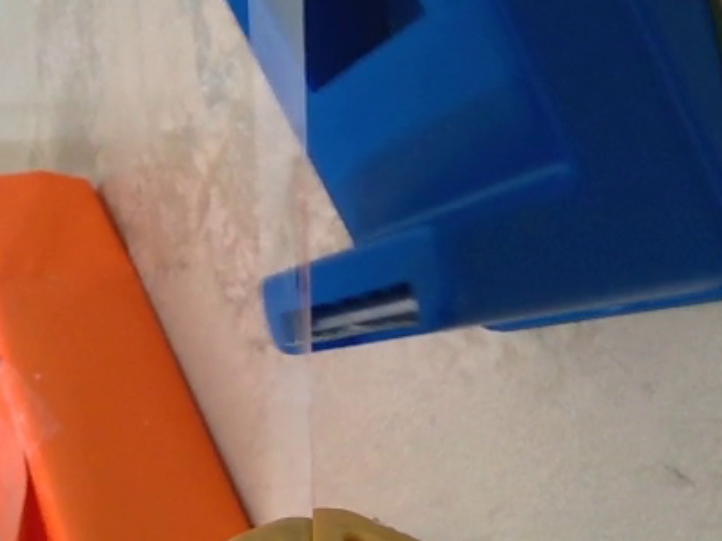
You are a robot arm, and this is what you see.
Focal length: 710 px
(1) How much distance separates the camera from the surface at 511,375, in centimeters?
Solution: Around 16.8 centimeters.
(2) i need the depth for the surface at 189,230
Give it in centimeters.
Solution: Around 29.0 centimeters.
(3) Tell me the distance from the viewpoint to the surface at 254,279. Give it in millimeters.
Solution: Around 254 millimeters.
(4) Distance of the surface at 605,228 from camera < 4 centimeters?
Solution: No.
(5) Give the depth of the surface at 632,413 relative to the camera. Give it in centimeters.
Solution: Around 14.5 centimeters.
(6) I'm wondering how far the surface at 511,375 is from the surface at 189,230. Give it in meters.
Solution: Around 0.166 meters.
